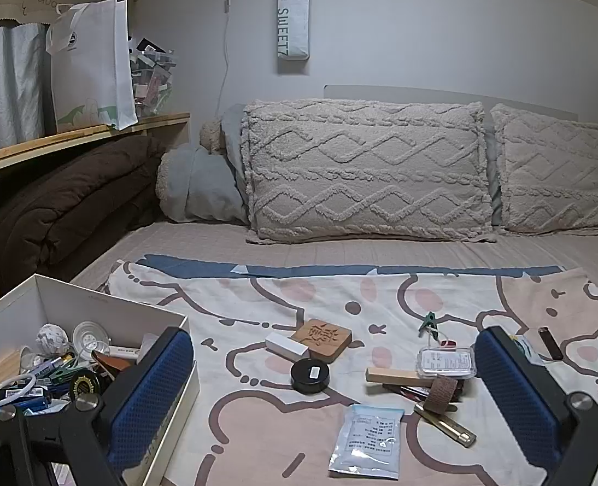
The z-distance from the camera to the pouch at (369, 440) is 11.9 inches.
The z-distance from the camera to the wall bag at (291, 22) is 39.5 inches.
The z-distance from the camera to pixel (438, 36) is 40.7 inches.
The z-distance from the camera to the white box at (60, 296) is 14.5 inches.
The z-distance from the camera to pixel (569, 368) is 13.1 inches.
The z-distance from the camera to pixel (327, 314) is 20.7 inches.
